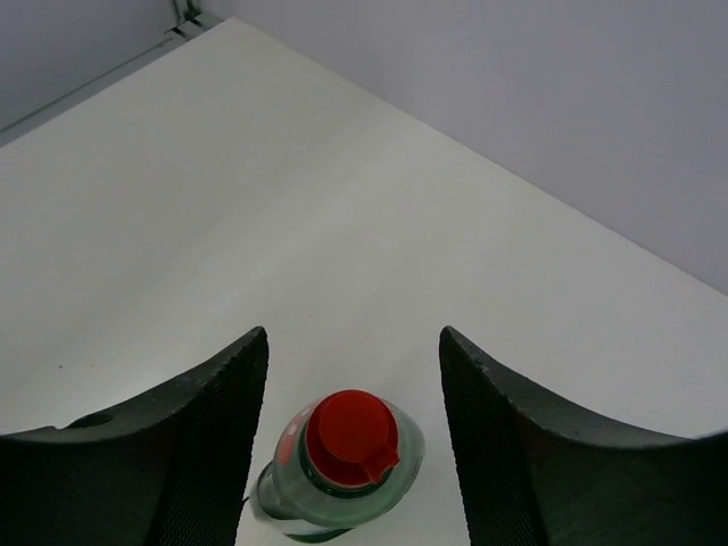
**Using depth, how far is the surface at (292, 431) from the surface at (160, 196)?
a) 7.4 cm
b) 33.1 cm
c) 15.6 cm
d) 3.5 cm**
b)

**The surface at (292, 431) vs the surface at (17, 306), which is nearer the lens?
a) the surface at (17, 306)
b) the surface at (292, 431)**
b)

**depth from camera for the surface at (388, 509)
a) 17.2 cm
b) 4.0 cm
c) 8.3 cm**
a)

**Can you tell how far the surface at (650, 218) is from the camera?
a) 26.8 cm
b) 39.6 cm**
b)

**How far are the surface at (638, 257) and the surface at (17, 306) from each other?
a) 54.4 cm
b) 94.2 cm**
a)

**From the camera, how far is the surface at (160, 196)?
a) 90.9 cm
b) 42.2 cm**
b)

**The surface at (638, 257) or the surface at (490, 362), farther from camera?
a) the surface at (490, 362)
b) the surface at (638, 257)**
b)

